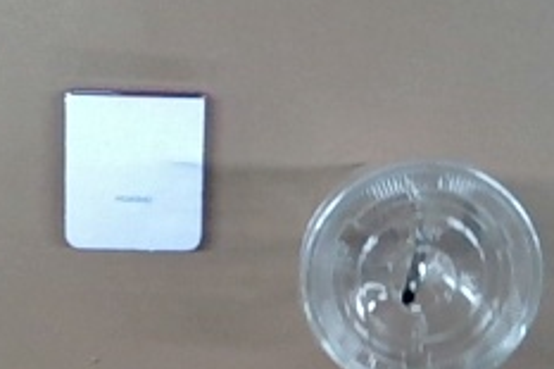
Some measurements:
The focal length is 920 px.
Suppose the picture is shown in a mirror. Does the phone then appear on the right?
yes
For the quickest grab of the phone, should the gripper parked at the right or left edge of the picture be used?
left
